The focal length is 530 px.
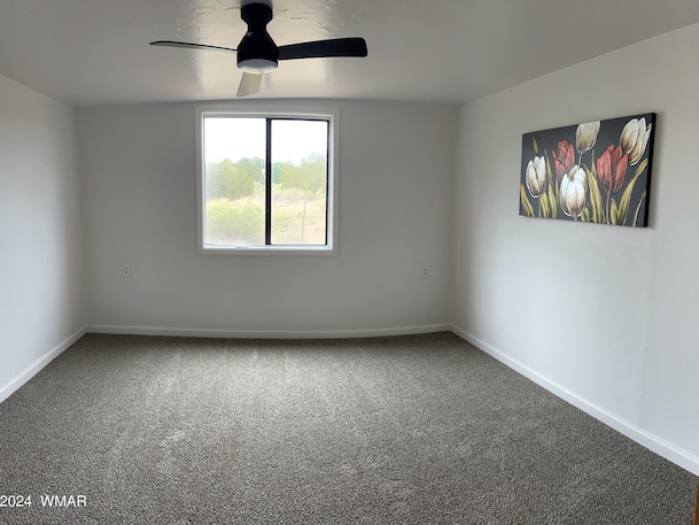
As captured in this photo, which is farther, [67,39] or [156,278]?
[156,278]

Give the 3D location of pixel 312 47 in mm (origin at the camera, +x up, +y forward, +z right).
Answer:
(1056, 2596, -180)

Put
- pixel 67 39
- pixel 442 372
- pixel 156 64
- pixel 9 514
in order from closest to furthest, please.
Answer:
pixel 9 514 < pixel 67 39 < pixel 156 64 < pixel 442 372

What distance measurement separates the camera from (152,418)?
3223 mm

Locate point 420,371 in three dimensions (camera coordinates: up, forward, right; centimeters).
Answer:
(-85, 411, 56)

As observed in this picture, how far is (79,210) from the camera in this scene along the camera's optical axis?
488 centimetres

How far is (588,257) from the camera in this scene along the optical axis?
3.33m

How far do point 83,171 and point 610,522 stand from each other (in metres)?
4.82

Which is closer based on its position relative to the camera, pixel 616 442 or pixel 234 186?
pixel 616 442

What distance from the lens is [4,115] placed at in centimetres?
357

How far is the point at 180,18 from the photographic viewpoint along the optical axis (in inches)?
99.4

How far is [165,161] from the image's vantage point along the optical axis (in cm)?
485

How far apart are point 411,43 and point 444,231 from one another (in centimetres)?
243

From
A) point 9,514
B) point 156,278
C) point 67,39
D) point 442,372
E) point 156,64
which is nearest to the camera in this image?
point 9,514

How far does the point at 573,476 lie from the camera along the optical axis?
2595 millimetres

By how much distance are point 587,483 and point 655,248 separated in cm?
128

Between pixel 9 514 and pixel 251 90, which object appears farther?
pixel 251 90

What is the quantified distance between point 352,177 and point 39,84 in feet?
8.38

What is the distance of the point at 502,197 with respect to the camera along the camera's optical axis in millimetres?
4296

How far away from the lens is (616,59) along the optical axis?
304cm

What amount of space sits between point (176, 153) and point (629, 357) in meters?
4.00

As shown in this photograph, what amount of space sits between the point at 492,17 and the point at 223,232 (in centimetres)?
326

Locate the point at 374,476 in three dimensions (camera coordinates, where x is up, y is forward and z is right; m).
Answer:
(-1.05, 2.59, 0.12)
